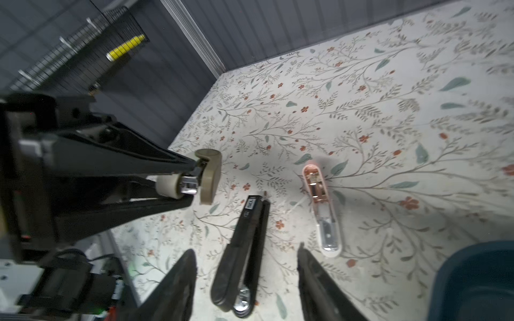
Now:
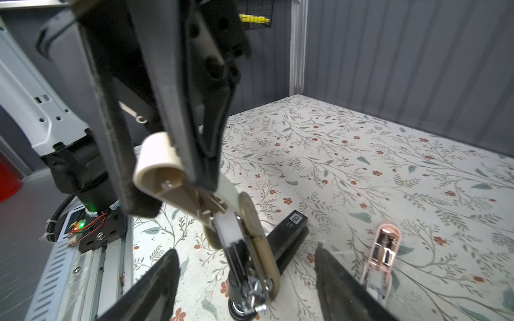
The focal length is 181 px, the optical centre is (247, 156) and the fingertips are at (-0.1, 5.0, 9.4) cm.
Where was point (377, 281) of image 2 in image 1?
[325, 211]
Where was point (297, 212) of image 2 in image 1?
[250, 197]
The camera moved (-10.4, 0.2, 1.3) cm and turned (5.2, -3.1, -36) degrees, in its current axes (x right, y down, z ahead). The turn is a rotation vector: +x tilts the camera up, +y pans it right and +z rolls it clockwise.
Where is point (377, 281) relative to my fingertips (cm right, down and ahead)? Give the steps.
Same point in image 1: (325, 211)
Lens distortion: small
Corrected for the turn = (325, 211) rotated by (-5.2, 3.1, 36) degrees = (284, 271)
Disparity in x = 284 − 377 = -93 px
Pixels from centre = 284 − 247 = 37 px
Depth = (focal length × move right − pixels from centre × move ahead) / disparity = (181 × (-10.4) − 37 × 1.3) / (-93) = (-1882.4 − 48.1) / (-93) = -1930.5 / (-93) = 20.8 cm
Right of the camera ≈ 15.0 cm
Down from the camera ≈ 13.6 cm
From the fingertips = (right, down, depth) − fingertips = (15.0, 13.6, 20.8) − (-0.1, 5.0, 9.4) = (15.1, 8.6, 11.4) cm
Between the fingers? no
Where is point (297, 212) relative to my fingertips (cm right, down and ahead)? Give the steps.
Same point in image 1: (250, 197)
Lens distortion: small
Corrected for the turn = (250, 197) rotated by (-5.2, 3.1, 36) degrees = (229, 210)
Disparity in x = 229 − 297 = -68 px
Pixels from centre = 229 − 247 = -18 px
Depth = (focal length × move right − pixels from centre × move ahead) / disparity = (181 × (-10.4) − (-18) × 1.3) / (-68) = (-1882.4 − (-23.4)) / (-68) = -1859 / (-68) = 27.3 cm
Right of the camera ≈ 7.6 cm
Down from the camera ≈ 8.1 cm
From the fingertips = (right, down, depth) − fingertips = (7.6, 8.1, 27.3) − (-0.1, 5.0, 9.4) = (7.7, 3.1, 17.9) cm
Between the fingers? no
